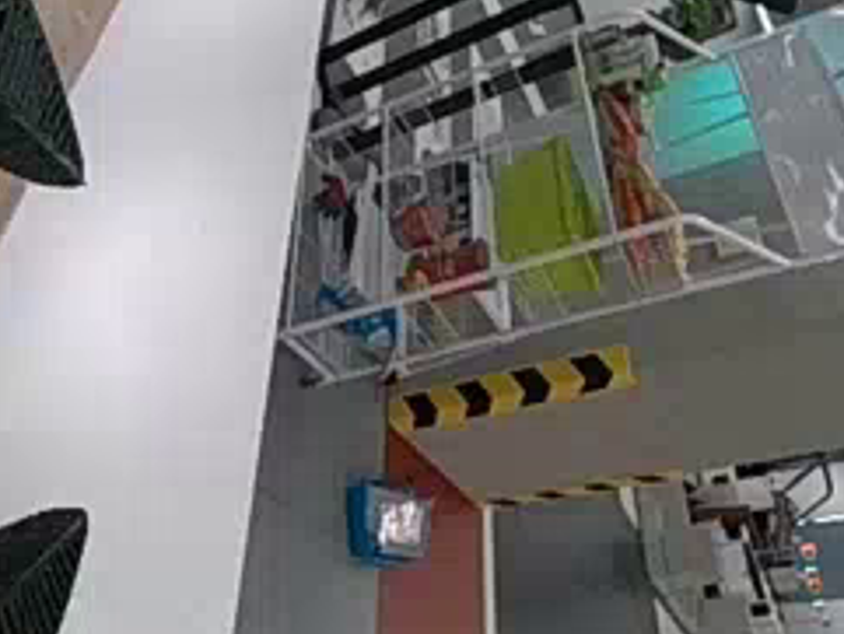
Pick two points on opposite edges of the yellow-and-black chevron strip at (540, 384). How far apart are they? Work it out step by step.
Actual size ≈ 81.0 cm
Edge pixels: (389, 418), (632, 365)
Apparent size = sqrt((632 - 389)^2 + (418 - 365)^2) = 249 px
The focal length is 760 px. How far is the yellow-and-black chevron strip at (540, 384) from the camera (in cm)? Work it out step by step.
Depth = focal length * actual size / apparent size = 760 * 81.0 / 249 = 247.2 cm
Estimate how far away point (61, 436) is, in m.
0.366
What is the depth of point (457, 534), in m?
2.910
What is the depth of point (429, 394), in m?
2.529
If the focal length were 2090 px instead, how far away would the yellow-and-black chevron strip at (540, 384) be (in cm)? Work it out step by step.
Depth = focal length * actual size / apparent size = 2090 * 81.0 / 249 = 679.9 cm
